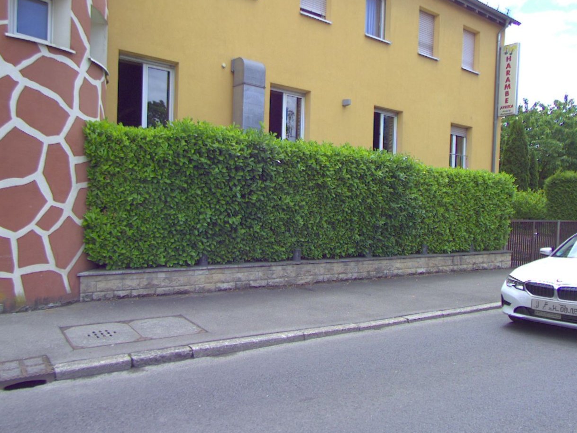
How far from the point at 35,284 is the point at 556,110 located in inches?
958

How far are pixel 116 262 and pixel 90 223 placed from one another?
73 centimetres

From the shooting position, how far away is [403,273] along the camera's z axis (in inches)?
426

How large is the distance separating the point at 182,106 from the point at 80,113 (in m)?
3.64

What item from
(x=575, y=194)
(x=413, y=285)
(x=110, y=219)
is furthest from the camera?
(x=575, y=194)

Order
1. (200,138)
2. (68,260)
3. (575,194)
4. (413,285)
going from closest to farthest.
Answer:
(68,260) < (200,138) < (413,285) < (575,194)

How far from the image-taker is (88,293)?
21.7 feet

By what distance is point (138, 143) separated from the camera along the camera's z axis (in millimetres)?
7071

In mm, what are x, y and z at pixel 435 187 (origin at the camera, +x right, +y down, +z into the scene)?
(3529, -678, 11666)

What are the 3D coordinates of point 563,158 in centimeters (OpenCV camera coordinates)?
(1320, -270, 2396)

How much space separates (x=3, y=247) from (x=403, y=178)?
8.09 meters

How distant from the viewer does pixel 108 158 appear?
22.3 ft

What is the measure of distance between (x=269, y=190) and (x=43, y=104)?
4021 millimetres

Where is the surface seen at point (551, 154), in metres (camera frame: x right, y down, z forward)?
(12.24, -2.77, 23.16)

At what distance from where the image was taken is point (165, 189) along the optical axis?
7342 mm

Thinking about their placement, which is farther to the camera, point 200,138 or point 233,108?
point 233,108

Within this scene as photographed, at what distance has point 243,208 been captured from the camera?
8.20 m

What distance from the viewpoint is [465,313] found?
306 inches

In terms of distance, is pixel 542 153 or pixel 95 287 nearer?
pixel 95 287

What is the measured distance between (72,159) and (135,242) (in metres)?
1.54

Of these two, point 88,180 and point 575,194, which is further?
point 575,194

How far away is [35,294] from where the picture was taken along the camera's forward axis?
19.6 ft

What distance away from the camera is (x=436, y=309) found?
7746 mm
